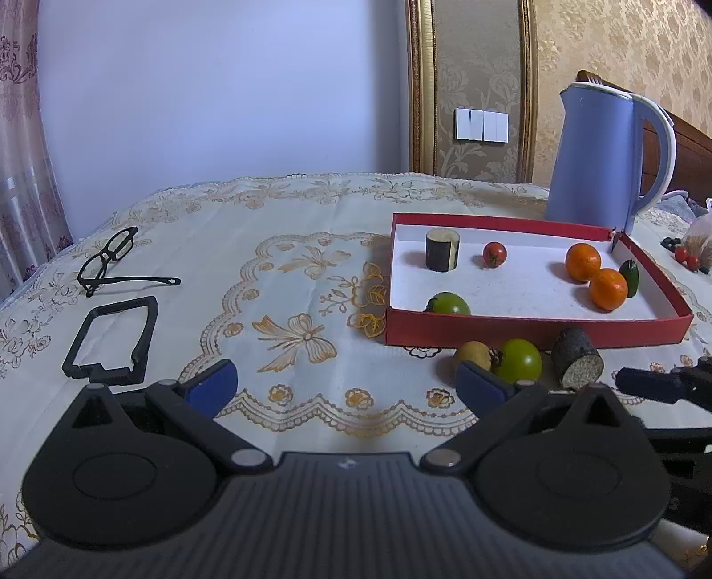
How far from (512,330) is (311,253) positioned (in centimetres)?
23.4

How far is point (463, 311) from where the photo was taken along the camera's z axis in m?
0.235

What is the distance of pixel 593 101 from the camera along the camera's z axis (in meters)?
0.305

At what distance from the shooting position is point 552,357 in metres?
0.207

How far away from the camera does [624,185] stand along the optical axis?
0.329 meters

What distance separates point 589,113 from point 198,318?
0.538 m

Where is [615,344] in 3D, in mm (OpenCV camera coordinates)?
(229, 54, 210)

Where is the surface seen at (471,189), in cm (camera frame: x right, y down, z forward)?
(23.8, -17.4, 58.2)

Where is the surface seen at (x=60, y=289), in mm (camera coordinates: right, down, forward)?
(-403, 11, 338)

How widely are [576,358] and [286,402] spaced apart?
19.5cm

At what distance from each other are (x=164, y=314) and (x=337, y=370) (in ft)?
0.608

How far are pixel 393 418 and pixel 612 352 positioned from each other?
7.96 inches

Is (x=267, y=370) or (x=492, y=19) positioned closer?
(x=267, y=370)

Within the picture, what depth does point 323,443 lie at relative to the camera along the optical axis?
17.7cm

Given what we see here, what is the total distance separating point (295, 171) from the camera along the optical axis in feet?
3.101

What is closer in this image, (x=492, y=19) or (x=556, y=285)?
(x=556, y=285)

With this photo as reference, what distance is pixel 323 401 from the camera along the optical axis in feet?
0.668

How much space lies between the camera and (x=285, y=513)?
4.4 centimetres

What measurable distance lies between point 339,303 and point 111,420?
233 mm

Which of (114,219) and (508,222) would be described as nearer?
(508,222)

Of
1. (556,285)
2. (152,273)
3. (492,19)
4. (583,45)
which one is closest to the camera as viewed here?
(556,285)

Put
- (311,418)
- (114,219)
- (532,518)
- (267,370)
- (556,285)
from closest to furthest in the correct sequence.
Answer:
(532,518) → (311,418) → (267,370) → (556,285) → (114,219)

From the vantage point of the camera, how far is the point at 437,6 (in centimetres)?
64.2
